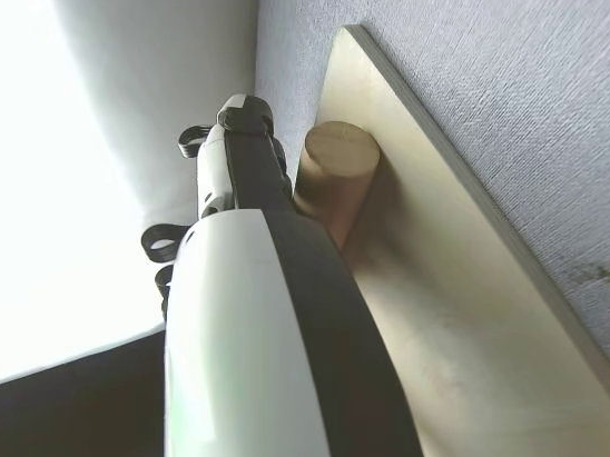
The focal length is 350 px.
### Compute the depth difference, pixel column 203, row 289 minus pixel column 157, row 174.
about -20.8 centimeters

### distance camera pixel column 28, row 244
about 28.0 centimeters

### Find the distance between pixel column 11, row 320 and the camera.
about 33.4 centimeters

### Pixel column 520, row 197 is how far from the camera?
about 8.7 centimeters

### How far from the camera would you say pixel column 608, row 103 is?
about 6.5 centimeters

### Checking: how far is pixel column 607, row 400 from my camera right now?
about 7.1 centimeters

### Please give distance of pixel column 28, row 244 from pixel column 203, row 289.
about 29.1 centimeters

